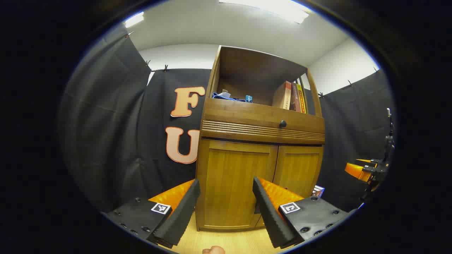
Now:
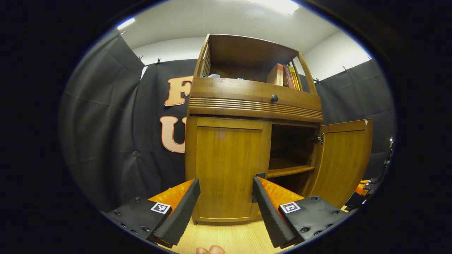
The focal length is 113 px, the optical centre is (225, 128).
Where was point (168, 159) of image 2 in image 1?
[172, 168]
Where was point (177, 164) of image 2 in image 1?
[180, 174]
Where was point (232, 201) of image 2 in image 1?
[235, 213]
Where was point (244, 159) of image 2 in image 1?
[250, 179]
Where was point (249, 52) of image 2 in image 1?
[259, 67]
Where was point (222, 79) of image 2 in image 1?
[235, 103]
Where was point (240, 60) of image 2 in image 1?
[249, 74]
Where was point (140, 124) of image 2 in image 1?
[145, 132]
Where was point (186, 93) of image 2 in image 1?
[193, 105]
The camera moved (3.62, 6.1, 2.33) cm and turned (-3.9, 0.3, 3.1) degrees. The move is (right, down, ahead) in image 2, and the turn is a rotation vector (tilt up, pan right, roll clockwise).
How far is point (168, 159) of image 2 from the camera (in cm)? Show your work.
In image 1: (172, 168)
Lens distortion: too large to triangulate
Estimated depth ≈ 83.0 cm
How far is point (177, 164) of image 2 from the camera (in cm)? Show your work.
In image 1: (180, 174)
Lens distortion: too large to triangulate
Estimated depth ≈ 83.6 cm
